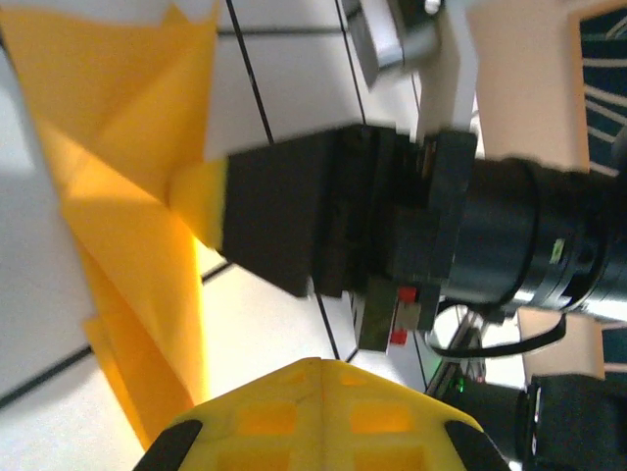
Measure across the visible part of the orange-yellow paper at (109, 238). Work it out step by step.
Actual size ≈ 12.8 cm
Edge pixels: (109, 26), (109, 380)
Size in the image = 380 - 26 = 354 px
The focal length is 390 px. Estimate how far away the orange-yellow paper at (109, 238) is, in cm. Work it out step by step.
Distance from the camera = focal length · actual size / size in the image = 390 · 12.8 / 354 = 14.1 cm
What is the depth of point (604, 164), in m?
0.493
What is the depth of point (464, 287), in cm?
13.4
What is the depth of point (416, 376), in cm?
33.1
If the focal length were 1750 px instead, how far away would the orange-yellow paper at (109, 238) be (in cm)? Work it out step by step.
Distance from the camera = focal length · actual size / size in the image = 1750 · 12.8 / 354 = 63.3 cm
